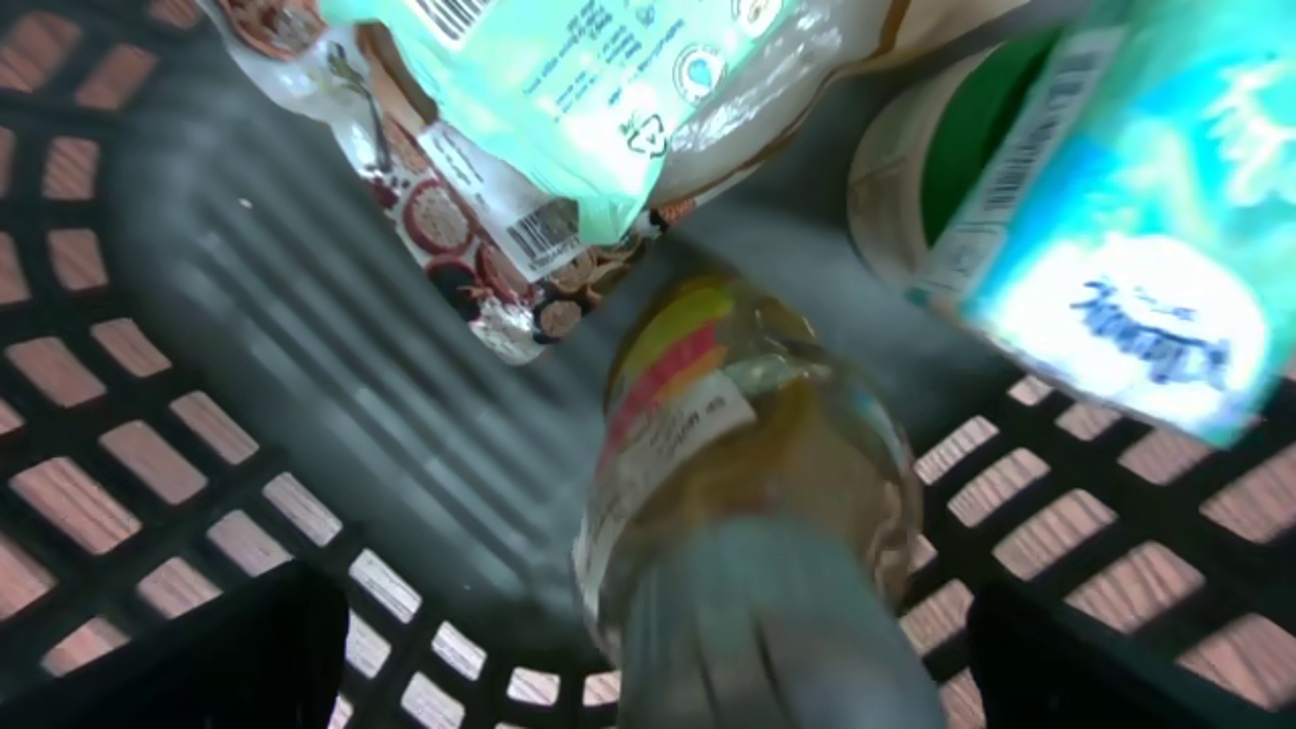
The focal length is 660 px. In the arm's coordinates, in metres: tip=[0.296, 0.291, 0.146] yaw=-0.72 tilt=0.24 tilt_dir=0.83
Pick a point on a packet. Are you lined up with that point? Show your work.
Packet: pixel (1114, 260)
Going straight down, the gripper lands at: (645, 383)
Offset right in the picture ≈ 0.070 m
Offset up in the picture ≈ 0.048 m
Picture right, in the arm's axes = (cos(yaw), sin(yaw)) = (cos(-0.72), sin(-0.72)) = (0.752, -0.659)
Picture up, in the arm's axes = (-sin(yaw), cos(yaw)) = (0.659, 0.752)
Move = offset right × picture right + offset up × picture up = 0.070 × (0.752, -0.659) + 0.048 × (0.659, 0.752) = (0.084, -0.010) m
Target = tip + move = (0.296, 0.291) + (0.084, -0.010) = (0.380, 0.281) m
Distance to move = √(0.084² + (-0.010)²) = 0.085 m
Lined up (within 0.02 m)? 0.085 ≥ 0.02, so no
